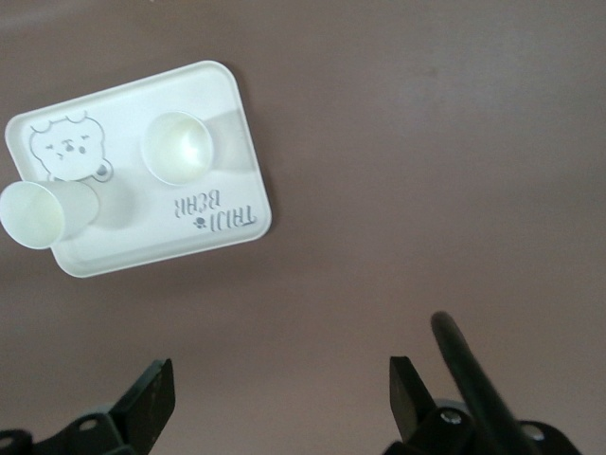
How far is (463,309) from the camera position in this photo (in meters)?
0.48

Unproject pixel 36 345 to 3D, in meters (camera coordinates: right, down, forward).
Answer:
(-0.404, 0.175, 0.545)

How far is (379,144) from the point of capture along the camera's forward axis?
0.44 meters

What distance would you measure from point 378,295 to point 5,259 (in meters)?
0.53

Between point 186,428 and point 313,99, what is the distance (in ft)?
1.70

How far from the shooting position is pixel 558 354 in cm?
49.0

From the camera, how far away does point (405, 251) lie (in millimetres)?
471

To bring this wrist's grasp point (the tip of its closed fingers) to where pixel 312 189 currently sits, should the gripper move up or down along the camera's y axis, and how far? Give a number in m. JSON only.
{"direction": "up", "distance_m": 0.110}

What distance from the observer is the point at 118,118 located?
0.45 metres

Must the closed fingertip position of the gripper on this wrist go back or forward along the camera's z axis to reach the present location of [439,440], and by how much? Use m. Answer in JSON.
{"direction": "back", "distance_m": 0.070}

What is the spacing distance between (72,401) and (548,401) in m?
0.71

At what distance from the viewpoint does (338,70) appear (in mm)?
424

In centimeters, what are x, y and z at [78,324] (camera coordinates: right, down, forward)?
(-33.2, 14.0, 53.1)

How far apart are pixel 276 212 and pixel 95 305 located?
0.985 ft

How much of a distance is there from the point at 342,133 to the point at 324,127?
2.3 centimetres

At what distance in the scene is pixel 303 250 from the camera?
18.92 inches

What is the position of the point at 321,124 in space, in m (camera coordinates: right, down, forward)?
(0.019, -0.125, 0.441)

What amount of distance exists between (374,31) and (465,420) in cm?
41.6

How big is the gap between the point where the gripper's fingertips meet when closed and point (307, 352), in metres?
0.37

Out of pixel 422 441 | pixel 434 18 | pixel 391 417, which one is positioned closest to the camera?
pixel 422 441

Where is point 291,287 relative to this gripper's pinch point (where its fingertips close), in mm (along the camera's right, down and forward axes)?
(-8, 19, 330)

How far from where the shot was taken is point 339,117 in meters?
0.44

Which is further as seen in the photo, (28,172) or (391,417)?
(391,417)

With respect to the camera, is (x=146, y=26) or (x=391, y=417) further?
(x=391, y=417)

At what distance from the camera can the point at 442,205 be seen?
0.45m

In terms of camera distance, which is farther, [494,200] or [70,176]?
[70,176]

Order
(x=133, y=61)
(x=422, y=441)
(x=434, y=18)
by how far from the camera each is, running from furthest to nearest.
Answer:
1. (x=133, y=61)
2. (x=434, y=18)
3. (x=422, y=441)
